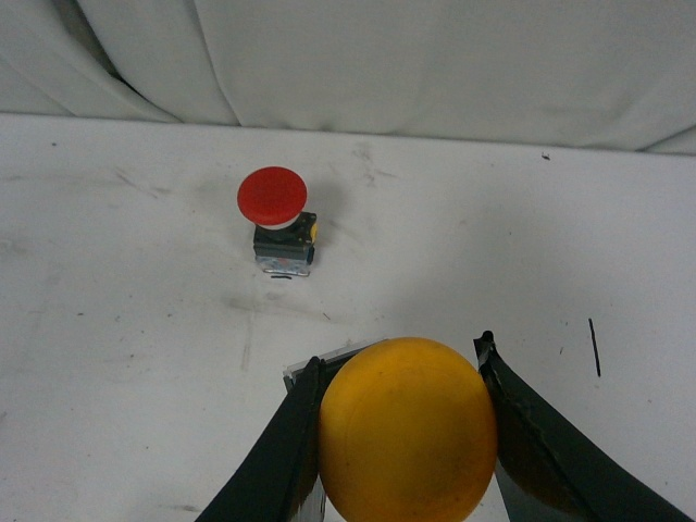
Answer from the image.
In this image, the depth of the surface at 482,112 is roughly 31.1 centimetres.
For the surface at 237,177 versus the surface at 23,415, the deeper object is the surface at 237,177.
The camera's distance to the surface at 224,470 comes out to 24.5 centimetres.
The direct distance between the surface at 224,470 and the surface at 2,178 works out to 28.9 centimetres.
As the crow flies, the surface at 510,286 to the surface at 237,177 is 21.7 centimetres.
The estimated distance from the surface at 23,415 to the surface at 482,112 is 35.9 centimetres.
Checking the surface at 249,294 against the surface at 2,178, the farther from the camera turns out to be the surface at 2,178.
